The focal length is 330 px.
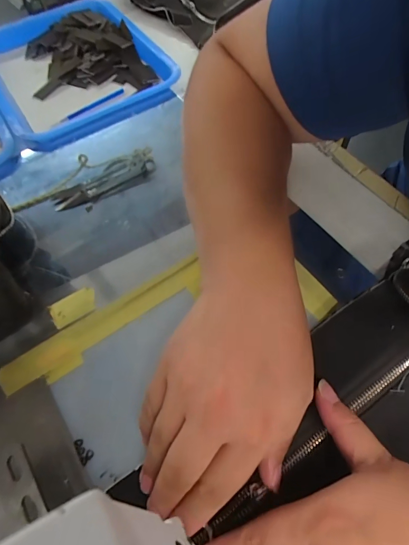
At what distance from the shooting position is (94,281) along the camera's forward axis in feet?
1.005

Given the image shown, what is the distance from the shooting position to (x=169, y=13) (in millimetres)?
537

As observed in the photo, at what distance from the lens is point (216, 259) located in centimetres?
22.3

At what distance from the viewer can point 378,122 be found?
0.265 m

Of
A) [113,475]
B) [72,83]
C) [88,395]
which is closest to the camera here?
[113,475]

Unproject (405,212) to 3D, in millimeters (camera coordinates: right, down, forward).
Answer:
(212, -63, 337)

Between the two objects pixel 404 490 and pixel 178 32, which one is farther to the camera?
pixel 178 32

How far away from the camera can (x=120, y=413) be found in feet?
0.841

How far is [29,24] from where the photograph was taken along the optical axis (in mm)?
520

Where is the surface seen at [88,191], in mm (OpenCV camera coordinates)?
(-120, -86, 355)

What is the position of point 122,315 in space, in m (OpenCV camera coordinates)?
(-0.069, 0.037, 0.289)

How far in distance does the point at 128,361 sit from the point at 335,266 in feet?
0.816

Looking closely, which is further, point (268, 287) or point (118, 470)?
point (118, 470)

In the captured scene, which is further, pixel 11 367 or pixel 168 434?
pixel 11 367

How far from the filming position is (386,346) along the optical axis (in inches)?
9.79

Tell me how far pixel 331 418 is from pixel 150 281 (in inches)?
7.09

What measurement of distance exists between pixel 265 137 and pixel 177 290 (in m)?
0.152

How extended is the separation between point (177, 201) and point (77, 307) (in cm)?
14.1

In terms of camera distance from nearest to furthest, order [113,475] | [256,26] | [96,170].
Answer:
[113,475] < [256,26] < [96,170]

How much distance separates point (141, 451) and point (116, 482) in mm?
23

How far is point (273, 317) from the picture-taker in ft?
0.659

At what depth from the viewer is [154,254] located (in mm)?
313

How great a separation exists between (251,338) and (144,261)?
0.150 meters
